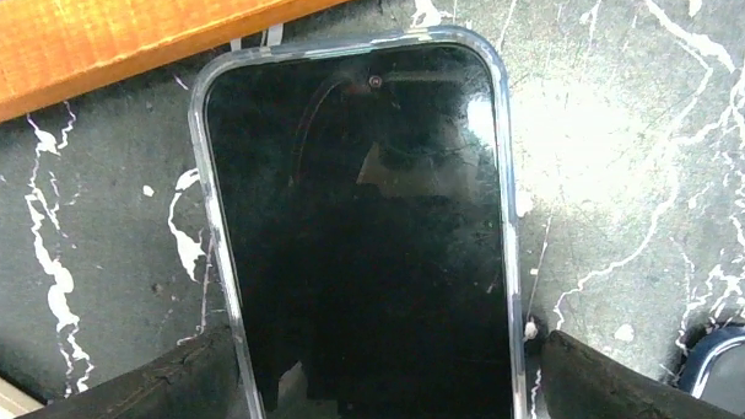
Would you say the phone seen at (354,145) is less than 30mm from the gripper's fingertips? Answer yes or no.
No.
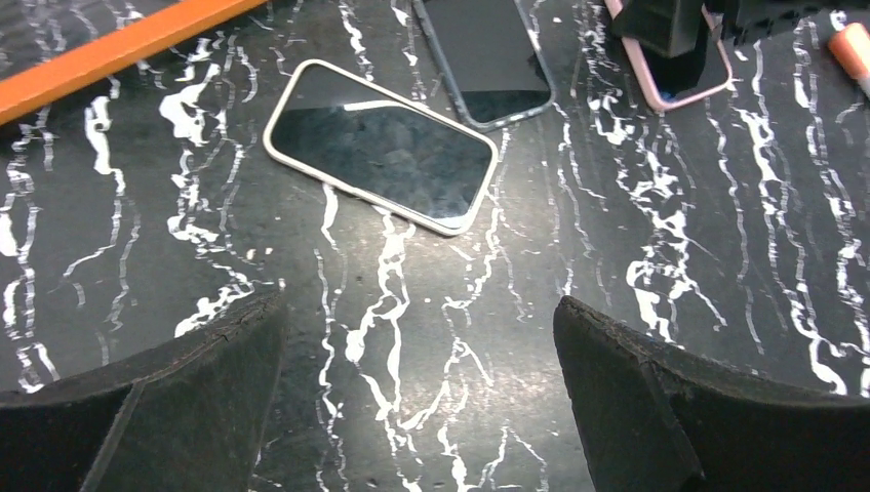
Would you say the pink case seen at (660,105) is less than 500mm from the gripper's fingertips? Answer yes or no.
Yes.
